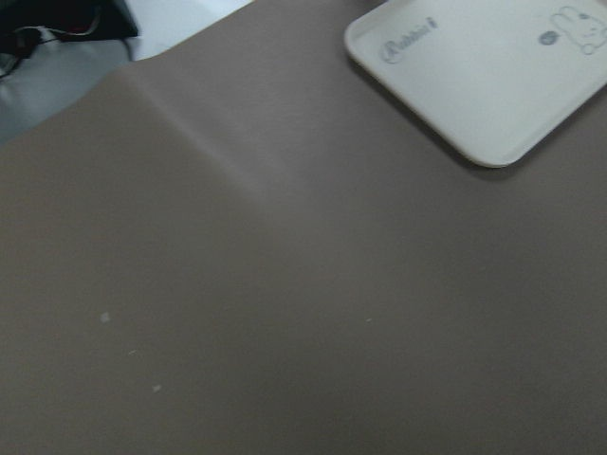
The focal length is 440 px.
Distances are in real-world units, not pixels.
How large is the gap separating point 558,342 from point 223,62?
40.6 cm

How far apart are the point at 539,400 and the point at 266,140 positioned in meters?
0.314

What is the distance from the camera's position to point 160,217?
387 millimetres

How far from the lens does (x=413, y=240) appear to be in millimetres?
376

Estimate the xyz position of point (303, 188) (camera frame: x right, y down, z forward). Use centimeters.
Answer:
(-0.1, -3.8, 39.6)

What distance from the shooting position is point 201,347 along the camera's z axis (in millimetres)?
341

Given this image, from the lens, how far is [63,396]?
12.97 inches

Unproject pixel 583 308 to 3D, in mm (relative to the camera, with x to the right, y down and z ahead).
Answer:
(227, 64, 357)

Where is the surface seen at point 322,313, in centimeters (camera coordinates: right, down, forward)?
(1.5, 6.6, 34.8)

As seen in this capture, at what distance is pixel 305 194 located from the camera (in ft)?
1.289

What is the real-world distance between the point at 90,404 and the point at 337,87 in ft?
1.176

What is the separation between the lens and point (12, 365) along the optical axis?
0.339 metres

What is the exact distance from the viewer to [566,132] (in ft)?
1.421

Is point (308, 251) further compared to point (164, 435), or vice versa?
point (308, 251)

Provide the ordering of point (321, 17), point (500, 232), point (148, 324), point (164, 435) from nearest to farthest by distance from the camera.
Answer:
1. point (164, 435)
2. point (148, 324)
3. point (500, 232)
4. point (321, 17)

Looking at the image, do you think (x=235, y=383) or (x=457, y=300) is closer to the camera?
(x=235, y=383)

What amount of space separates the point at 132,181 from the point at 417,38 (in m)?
0.330

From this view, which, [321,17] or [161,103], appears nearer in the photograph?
[161,103]

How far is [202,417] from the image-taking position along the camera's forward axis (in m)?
0.321

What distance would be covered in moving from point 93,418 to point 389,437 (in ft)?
0.707

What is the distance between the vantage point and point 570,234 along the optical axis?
38.4 centimetres

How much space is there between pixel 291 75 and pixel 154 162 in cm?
16.6

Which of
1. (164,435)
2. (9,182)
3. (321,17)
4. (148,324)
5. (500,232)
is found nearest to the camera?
(164,435)
